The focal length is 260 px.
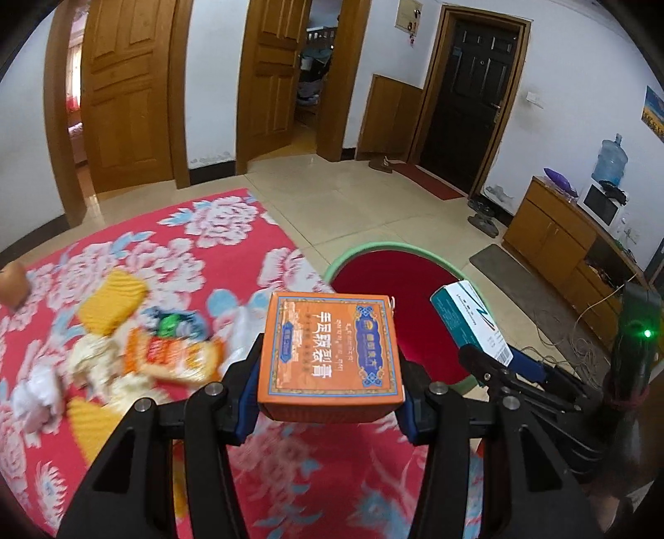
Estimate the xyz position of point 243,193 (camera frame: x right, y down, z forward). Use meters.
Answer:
(-0.150, -0.143, 0.413)

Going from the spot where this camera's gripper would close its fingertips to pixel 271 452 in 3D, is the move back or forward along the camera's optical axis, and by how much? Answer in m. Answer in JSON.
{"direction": "forward", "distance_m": 0.019}

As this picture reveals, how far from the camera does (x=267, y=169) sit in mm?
1859

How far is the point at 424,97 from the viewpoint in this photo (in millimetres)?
2062

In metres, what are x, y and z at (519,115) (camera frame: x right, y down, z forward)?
(1.635, -1.362, 1.397)

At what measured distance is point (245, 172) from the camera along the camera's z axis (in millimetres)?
1754

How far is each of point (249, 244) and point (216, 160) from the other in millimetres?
1609

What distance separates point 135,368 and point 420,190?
88.12 inches

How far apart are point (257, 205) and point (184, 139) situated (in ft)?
4.75

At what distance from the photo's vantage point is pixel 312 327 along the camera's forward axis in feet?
0.28

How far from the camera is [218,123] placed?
4.477 ft

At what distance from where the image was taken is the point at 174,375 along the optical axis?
15.9 cm

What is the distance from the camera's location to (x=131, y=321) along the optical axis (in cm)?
20.1

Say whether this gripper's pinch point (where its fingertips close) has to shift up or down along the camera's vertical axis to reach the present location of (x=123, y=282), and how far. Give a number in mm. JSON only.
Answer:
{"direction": "up", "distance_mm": 26}

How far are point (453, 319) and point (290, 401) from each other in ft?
0.52

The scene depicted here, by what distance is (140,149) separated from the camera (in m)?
1.31

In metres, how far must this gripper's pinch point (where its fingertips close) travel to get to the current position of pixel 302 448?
0.10

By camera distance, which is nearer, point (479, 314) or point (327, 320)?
point (327, 320)

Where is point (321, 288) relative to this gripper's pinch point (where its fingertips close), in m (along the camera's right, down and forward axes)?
(-0.008, -0.019, 0.145)

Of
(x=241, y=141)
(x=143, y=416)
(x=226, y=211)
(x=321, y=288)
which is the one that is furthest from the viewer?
(x=241, y=141)

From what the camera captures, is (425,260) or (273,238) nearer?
(273,238)

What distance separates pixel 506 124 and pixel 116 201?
321.4 centimetres

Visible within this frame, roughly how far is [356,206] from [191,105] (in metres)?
1.28

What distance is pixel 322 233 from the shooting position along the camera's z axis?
4.329 ft

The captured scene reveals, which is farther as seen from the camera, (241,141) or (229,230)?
(241,141)

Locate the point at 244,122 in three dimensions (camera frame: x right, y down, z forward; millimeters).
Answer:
(-589, -1059, 1474)

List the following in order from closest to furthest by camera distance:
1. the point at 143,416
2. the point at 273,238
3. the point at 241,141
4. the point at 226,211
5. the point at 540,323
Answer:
the point at 143,416 < the point at 273,238 < the point at 226,211 < the point at 540,323 < the point at 241,141
